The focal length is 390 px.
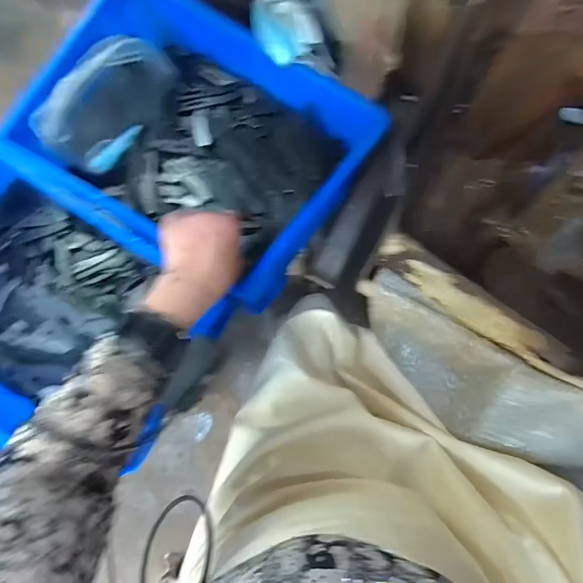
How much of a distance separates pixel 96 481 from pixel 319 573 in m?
0.187

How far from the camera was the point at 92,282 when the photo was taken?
590 mm

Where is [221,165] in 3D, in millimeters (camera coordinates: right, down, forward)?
(-101, -180, 597)

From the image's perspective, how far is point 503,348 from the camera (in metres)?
0.473

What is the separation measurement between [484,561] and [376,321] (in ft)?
1.099

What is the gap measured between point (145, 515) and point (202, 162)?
1089mm

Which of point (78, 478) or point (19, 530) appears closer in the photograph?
point (19, 530)

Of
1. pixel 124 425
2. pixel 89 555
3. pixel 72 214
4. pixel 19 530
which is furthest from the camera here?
pixel 72 214

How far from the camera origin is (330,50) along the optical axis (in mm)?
509

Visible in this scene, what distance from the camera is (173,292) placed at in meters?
0.367

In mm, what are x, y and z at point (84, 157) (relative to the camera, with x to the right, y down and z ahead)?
(-305, -193, 608)

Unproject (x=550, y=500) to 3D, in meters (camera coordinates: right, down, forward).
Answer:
(0.325, 0.264, 0.461)

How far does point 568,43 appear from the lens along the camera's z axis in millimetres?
364

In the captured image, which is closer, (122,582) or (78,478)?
(78,478)

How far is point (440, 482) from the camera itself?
0.468m

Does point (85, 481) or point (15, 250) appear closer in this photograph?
point (85, 481)

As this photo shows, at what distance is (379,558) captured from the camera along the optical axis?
0.671ft

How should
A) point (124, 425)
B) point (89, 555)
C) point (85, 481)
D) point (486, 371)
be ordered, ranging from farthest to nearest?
point (486, 371), point (124, 425), point (85, 481), point (89, 555)

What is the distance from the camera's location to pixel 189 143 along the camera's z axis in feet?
1.982

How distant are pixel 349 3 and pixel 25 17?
6.380ft

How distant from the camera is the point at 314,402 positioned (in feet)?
1.624

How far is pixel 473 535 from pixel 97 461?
42.2 cm

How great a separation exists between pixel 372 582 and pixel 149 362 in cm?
23.1
